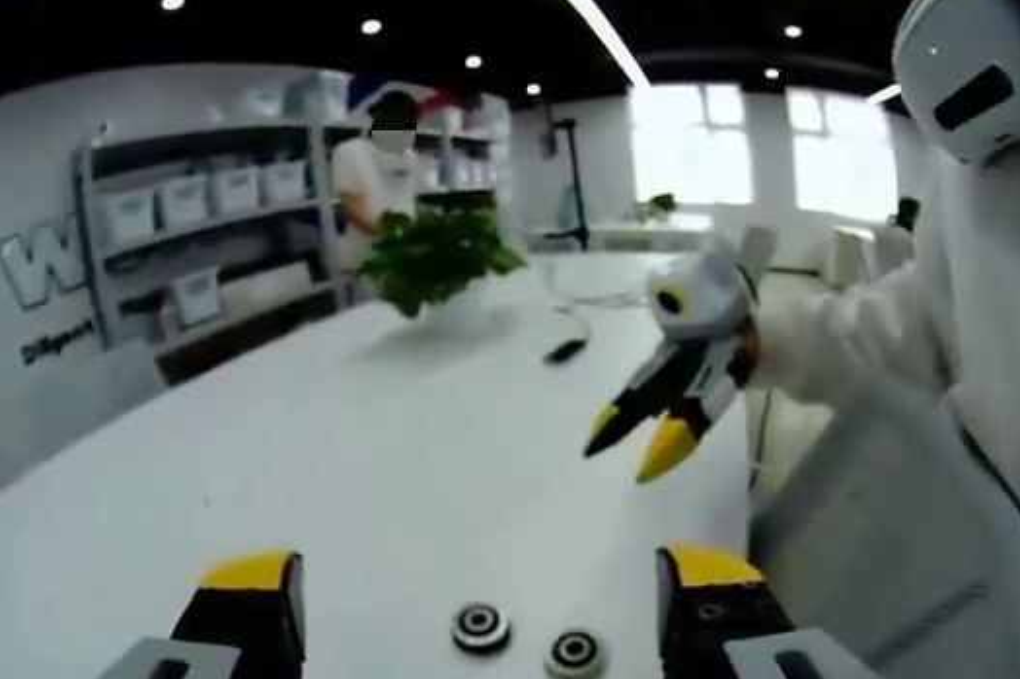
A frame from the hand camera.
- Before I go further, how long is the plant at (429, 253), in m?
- Roughly 0.282 m.
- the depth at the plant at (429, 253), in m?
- Roughly 0.819 m.
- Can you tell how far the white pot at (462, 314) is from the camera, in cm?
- Roughly 91.6 cm.
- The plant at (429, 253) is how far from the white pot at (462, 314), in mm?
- Roughly 163 mm.
